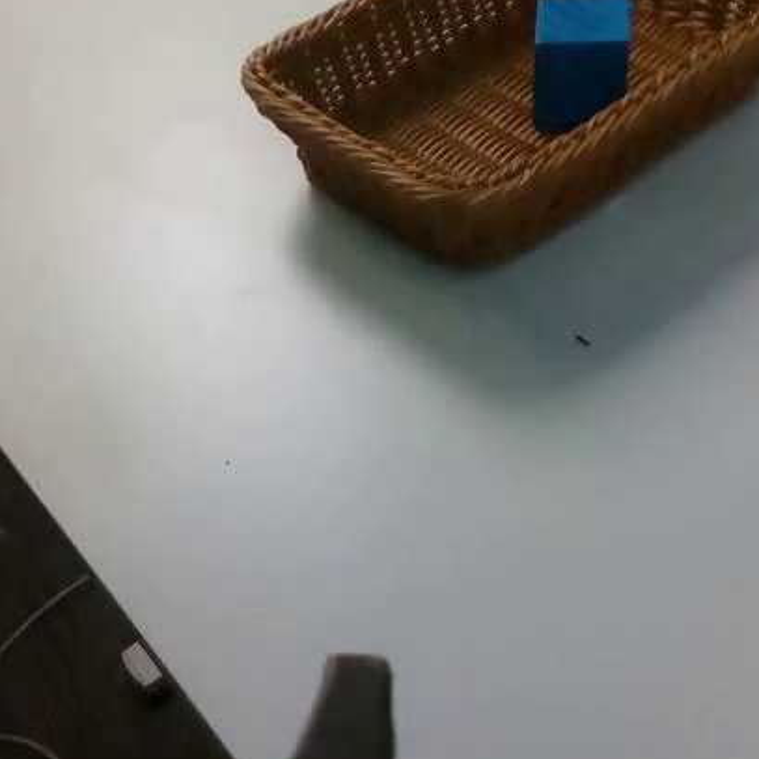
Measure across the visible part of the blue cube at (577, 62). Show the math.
Actual size ≈ 4.7 cm
Edges: (536, 62), (627, 62)
Apparent size = 627 - 536 = 91 px
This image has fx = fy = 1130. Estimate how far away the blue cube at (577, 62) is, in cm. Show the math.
Depth = focal length · actual size / apparent size = 1130 · 4.7 / 91 = 58.4 cm
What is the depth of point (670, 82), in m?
0.56
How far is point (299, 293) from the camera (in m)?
0.59
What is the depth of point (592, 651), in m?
0.44
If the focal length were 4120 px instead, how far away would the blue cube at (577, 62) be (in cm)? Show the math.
Depth = focal length · actual size / apparent size = 4120 · 4.7 / 91 = 212.8 cm
